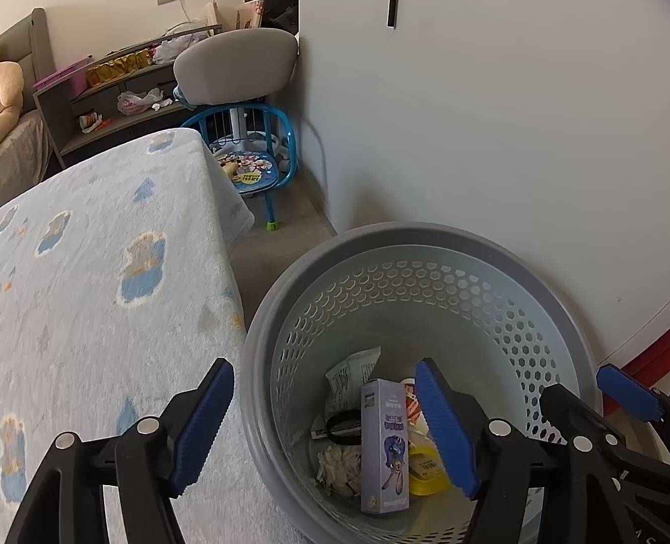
Looking at this photo, would you say the spot at pixel (275, 510) is nearer to the camera than the blue-patterned blanket @ (71, 301)? (yes/no)
Answer:
yes
Looking at this photo, would you say the spot at pixel (136, 260) is nearer to the camera than the spot at pixel (198, 432)? (yes/no)
Answer:
no
Looking at this photo, would you say the spot at pixel (266, 332) is nearer to the camera than the spot at pixel (341, 207)? (yes/no)
Answer:
yes
Looking at this photo, would you say the spot at pixel (73, 331) is nearer to the camera than the spot at pixel (268, 252)? (yes/no)
Answer:
yes
Work out how far the blue-patterned blanket @ (71, 301) is from the spot at pixel (268, 252).
Answer:
Roughly 0.694 metres.
Report the point-to-point distance between the spot at pixel (198, 432) and the spot at pixel (275, 510).
Answer:
The distance is about 0.110 metres.
Give me the direct distance from the spot at pixel (73, 331) to the spot at pixel (136, 260).
Answer:
I'd say 0.094 metres.
